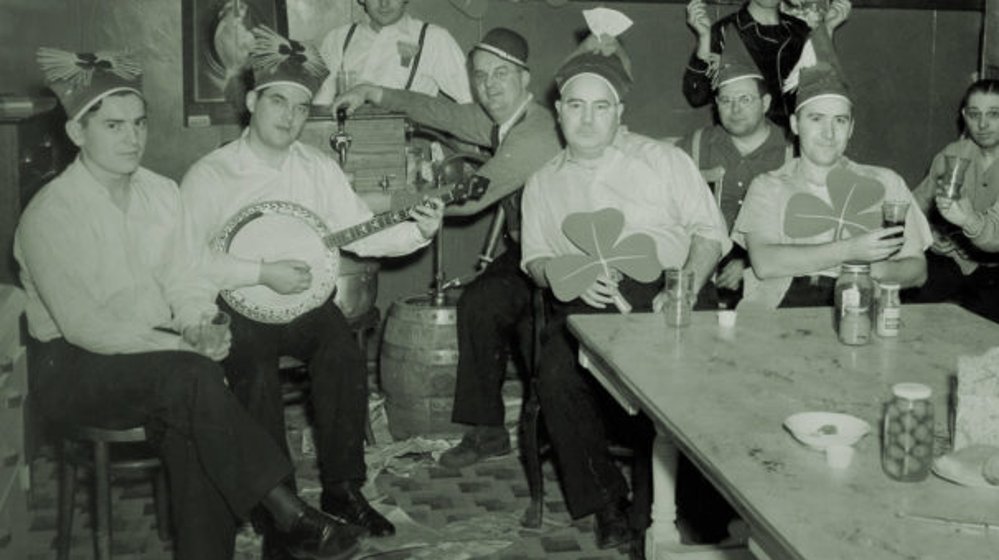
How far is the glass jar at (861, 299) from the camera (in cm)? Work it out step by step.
Edges: (844, 265), (840, 320)
Real size ≈ 14.1 cm
Size in pixels = √((844 − 840)² + (320 − 265)²) = 55 px
Focal length ≈ 1160 px
Distance from the camera = focal length × real size / size in pixels = 1160 × 14.1 / 55 = 297.4 cm
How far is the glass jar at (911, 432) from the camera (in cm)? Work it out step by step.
Edges: (909, 382), (908, 482)
Real size ≈ 17.4 cm
Size in pixels = √((909 − 908)² + (482 − 382)²) = 100 px
Distance from the camera = focal length × real size / size in pixels = 1160 × 17.4 / 100 = 201.8 cm
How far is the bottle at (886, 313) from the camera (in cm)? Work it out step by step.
Edges: (886, 282), (886, 337)
Real size ≈ 14.2 cm
Size in pixels = 337 − 282 = 55 px
Distance from the camera = focal length × real size / size in pixels = 1160 × 14.2 / 55 = 299.5 cm
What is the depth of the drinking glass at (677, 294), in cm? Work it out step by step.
Edges: (682, 268), (676, 327)
Real size ≈ 15.7 cm
Size in pixels = √((682 − 676)² + (327 − 268)²) = 59 px
Distance from the camera = focal length × real size / size in pixels = 1160 × 15.7 / 59 = 308.7 cm
